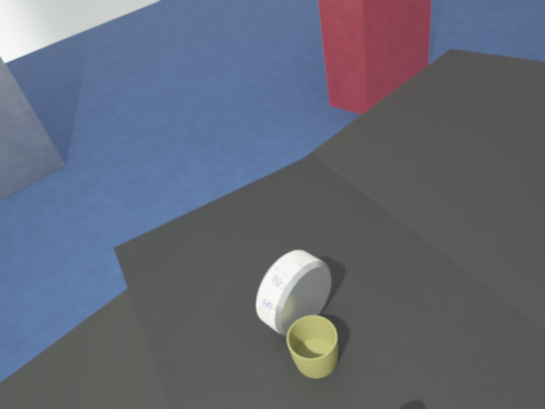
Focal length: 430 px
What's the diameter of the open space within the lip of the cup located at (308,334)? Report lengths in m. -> 0.045
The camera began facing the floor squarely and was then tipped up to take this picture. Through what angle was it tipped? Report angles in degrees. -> 51
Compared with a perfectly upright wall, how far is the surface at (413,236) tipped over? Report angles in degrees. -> 88
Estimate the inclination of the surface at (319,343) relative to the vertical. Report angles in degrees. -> 88
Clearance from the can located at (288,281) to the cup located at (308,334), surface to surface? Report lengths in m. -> 0.005
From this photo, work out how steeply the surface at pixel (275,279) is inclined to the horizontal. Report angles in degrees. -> 26
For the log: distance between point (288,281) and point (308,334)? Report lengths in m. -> 0.072
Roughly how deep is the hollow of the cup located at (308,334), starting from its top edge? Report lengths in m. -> 0.035
